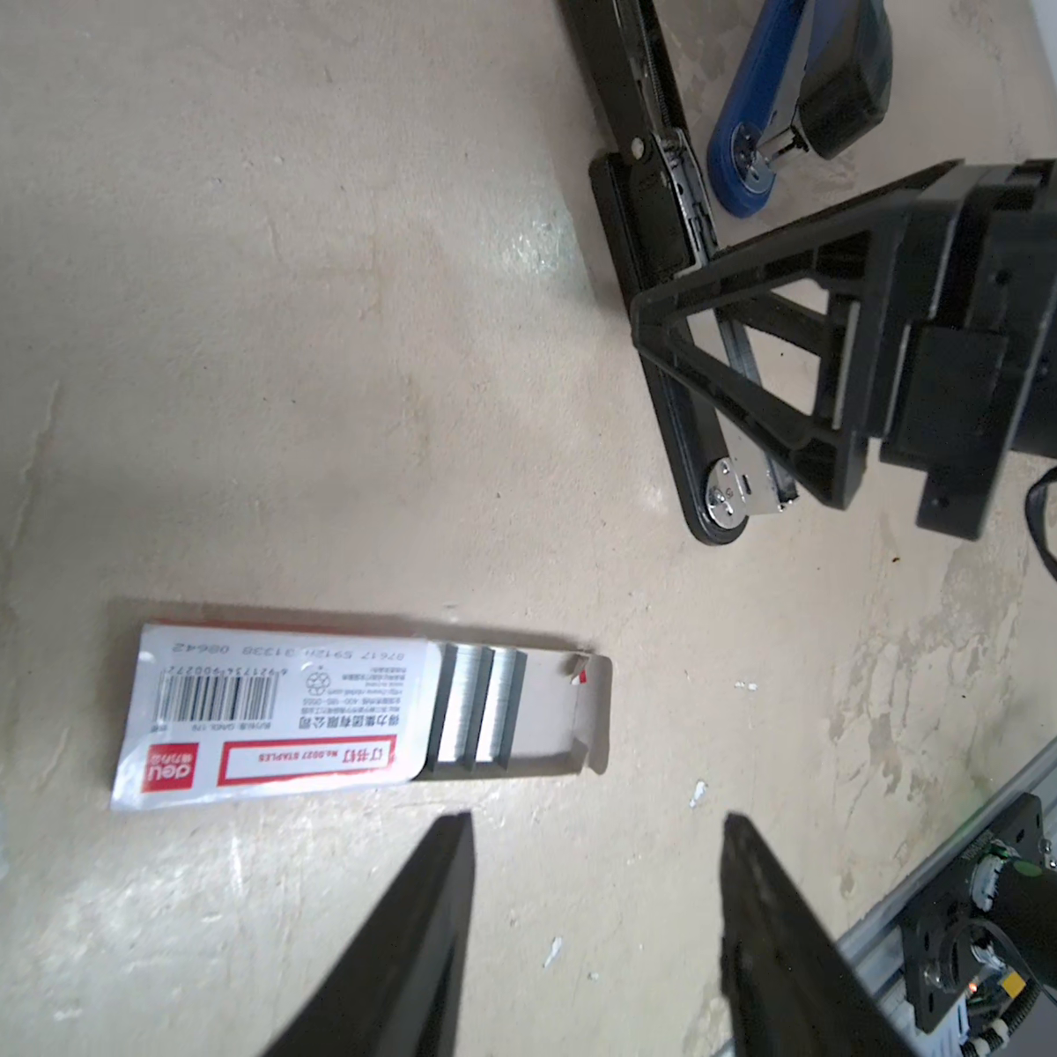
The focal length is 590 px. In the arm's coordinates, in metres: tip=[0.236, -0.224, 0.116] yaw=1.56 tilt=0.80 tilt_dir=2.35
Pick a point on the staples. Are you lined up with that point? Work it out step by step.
Staples: at (463, 715)
Going straight down, the gripper lands at: (394, 722)
Offset right in the image ≈ 0.023 m
Offset up in the image ≈ -0.003 m
Image right, in the arm's axes = (cos(yaw), sin(yaw)) = (cos(1.56), sin(1.56)) = (0.011, 1.000)
Image up, in the arm's axes = (-sin(yaw), cos(yaw)) = (-1.000, 0.011)
Move = offset right · image right + offset up · image up = 0.023 · (0.011, 1.000) + (-0.003) · (-1.000, 0.011) = (0.003, 0.023) m
Target = tip + move = (0.236, -0.224) + (0.003, 0.023) = (0.239, -0.201) m
Distance to move = √(0.003² + 0.023²) = 0.023 m
Lined up (within 0.02 m)? 0.023 ≥ 0.02, so no
